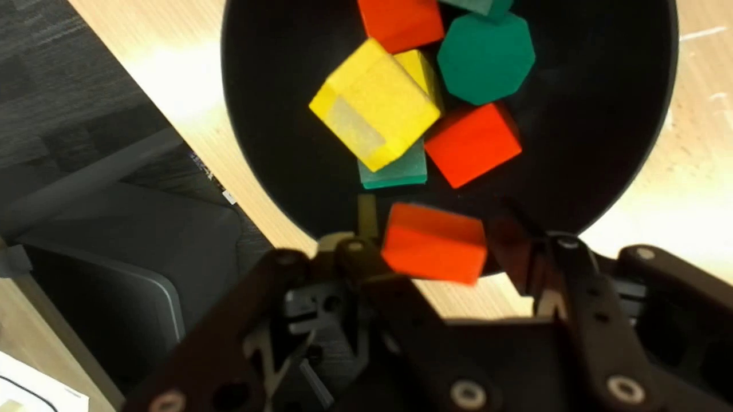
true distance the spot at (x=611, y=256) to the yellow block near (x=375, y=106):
17.4 centimeters
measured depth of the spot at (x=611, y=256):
24.5 centimeters
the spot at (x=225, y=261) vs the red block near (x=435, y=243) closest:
the red block near (x=435, y=243)
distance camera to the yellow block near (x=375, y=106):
16.5 centimeters
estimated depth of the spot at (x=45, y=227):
112.0 centimeters
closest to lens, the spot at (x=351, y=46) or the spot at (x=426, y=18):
the spot at (x=426, y=18)
